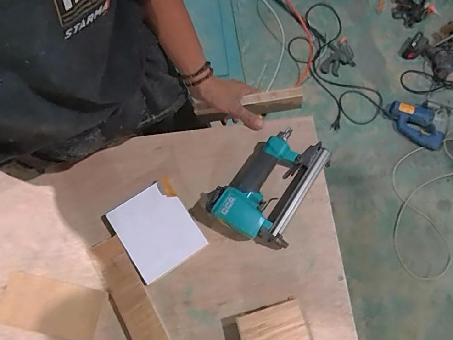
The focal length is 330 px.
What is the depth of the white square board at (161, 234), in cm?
53.9
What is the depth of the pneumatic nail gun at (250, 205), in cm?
54.7
